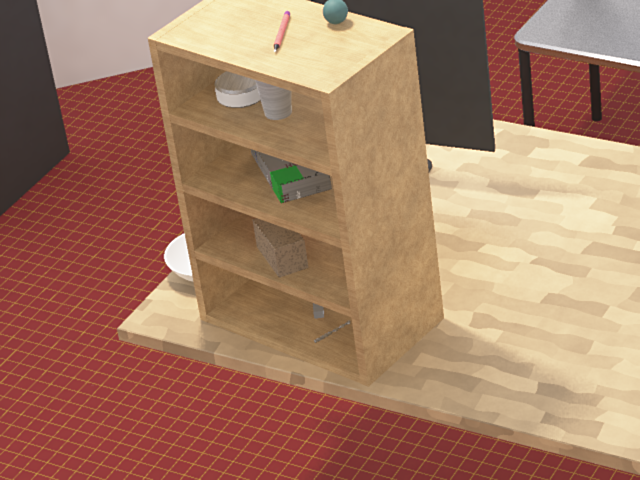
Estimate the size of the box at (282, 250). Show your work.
True span ≈ 9.4 cm
Edge pixels: (274, 224), (290, 273)
Span in pixels = sqrt((290 - 274)^2 + (273 - 224)^2) = 52 px
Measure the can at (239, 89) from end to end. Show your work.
True span ≈ 7.3 cm
Edge pixels: (215, 89), (257, 89)
Span in pixels = 257 - 215 = 42 px
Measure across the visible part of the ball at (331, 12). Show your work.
True span ≈ 4.2 cm
Edge pixels: (322, 12), (347, 12)
Span in pixels = 347 - 322 = 25 px
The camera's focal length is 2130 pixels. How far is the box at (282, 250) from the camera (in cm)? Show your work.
Depth = focal length * true span / span in pixels = 2130 * 9.4 / 52 = 385.0 cm
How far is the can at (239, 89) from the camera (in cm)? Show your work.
Depth = focal length * true span / span in pixels = 2130 * 7.3 / 42 = 370.2 cm
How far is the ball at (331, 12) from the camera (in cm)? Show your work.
Depth = focal length * true span / span in pixels = 2130 * 4.2 / 25 = 357.8 cm
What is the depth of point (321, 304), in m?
3.675
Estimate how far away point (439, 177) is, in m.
4.229
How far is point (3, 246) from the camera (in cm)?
559.9
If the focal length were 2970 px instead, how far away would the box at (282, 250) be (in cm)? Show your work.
Depth = focal length * true span / span in pixels = 2970 * 9.4 / 52 = 536.9 cm
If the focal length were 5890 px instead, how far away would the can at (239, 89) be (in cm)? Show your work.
Depth = focal length * true span / span in pixels = 5890 * 7.3 / 42 = 1023.7 cm
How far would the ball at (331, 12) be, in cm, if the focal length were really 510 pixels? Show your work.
Depth = focal length * true span / span in pixels = 510 * 4.2 / 25 = 85.7 cm
